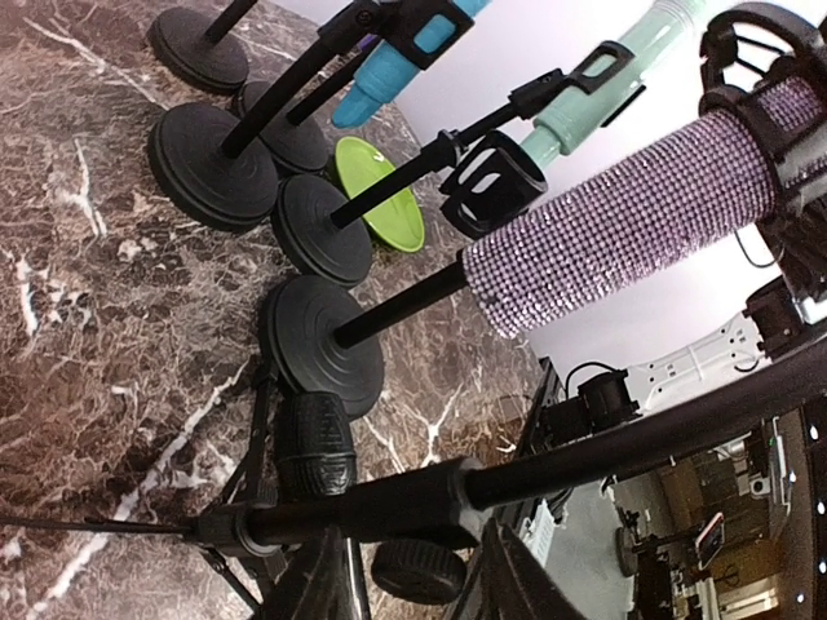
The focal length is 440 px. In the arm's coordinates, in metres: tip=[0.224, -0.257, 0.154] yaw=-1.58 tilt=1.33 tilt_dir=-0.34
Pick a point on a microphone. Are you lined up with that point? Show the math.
Microphone: at (704, 181)
Going straight down, the gripper lands at: (413, 546)
Gap right in the image ~ 0.010 m
Gap up in the image ~ 0.075 m
Image right, in the arm's axes = (cos(yaw), sin(yaw)) = (cos(-1.58), sin(-1.58)) = (-0.009, -1.000)
Image up, in the arm's axes = (-sin(yaw), cos(yaw)) = (1.000, -0.009)
Move = gap right * image right + gap up * image up = 0.010 * (-0.009, -1.000) + 0.075 * (1.000, -0.009) = (0.075, -0.011) m
New position = tip + move = (0.224, -0.257) + (0.075, -0.011) = (0.299, -0.268) m
Distance to move = sqrt(0.075**2 + (-0.011)**2) = 0.076 m
Lined up (within 0.02 m)? 0.076 >= 0.02, so no
